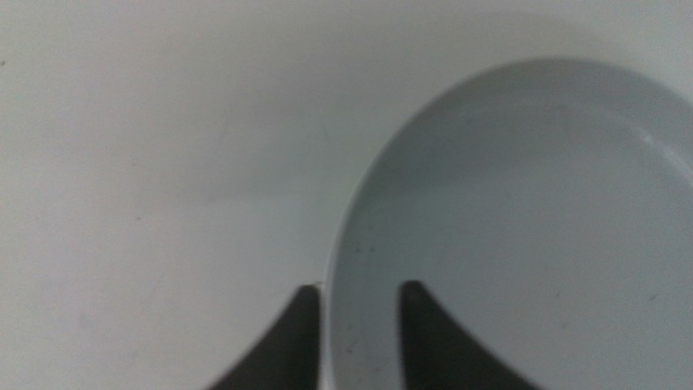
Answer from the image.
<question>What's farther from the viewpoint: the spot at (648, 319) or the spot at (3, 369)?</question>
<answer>the spot at (648, 319)</answer>
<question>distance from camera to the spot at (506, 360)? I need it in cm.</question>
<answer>17.5 cm</answer>
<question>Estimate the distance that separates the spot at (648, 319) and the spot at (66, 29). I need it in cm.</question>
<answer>23.7 cm</answer>
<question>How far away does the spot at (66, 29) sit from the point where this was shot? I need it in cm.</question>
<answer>16.6 cm</answer>
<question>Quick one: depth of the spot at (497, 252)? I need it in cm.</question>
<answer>18.1 cm</answer>
